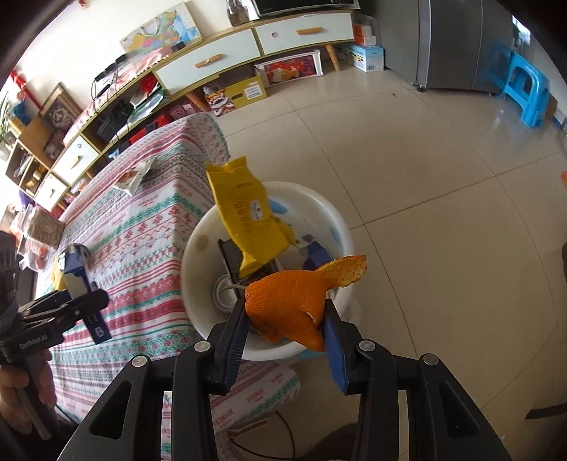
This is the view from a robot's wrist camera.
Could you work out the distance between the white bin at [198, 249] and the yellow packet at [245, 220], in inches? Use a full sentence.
Measured in 3D, the distance from the white bin at [198, 249] to the yellow packet at [245, 220] is 2.9 in.
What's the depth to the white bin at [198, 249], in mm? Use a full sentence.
The range from the camera to the white bin at [198, 249] is 243 mm.
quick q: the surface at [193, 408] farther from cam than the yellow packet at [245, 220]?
No.
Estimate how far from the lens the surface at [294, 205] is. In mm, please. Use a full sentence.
The camera sees the surface at [294, 205] at a depth of 250 mm.
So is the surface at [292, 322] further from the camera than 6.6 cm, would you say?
Yes.
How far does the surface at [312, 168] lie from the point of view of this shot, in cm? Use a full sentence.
Measured from the camera, the surface at [312, 168] is 62.5 cm away.
